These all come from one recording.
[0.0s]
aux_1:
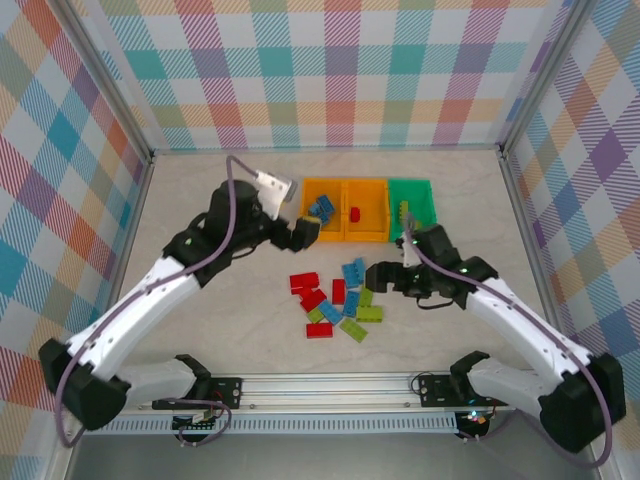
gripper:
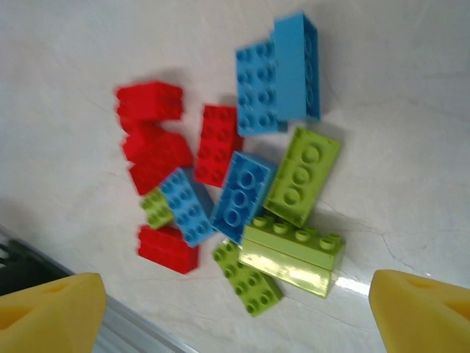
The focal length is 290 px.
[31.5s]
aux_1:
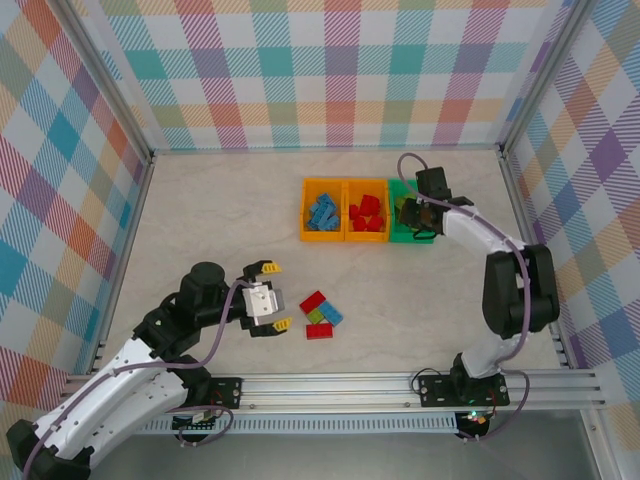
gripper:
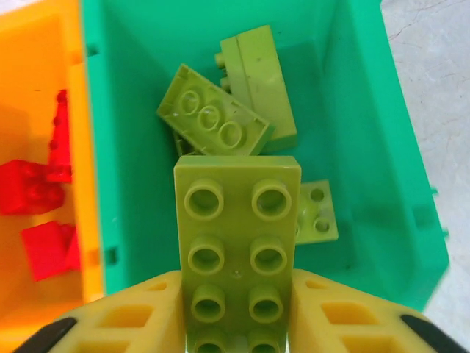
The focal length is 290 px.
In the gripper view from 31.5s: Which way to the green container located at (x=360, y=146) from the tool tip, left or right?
right
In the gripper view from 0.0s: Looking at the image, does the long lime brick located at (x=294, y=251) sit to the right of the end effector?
yep
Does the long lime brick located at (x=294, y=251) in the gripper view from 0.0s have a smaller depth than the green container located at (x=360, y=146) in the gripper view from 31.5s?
nope
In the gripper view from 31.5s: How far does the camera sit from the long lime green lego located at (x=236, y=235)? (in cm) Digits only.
7.8
